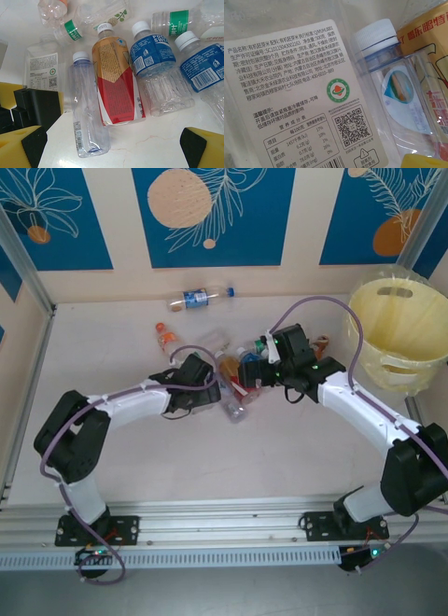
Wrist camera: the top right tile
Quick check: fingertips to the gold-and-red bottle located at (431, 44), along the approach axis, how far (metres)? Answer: 0.045 m from the fingertips.
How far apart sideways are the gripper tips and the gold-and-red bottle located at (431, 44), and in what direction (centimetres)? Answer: 7.3 cm to the right, more or less.
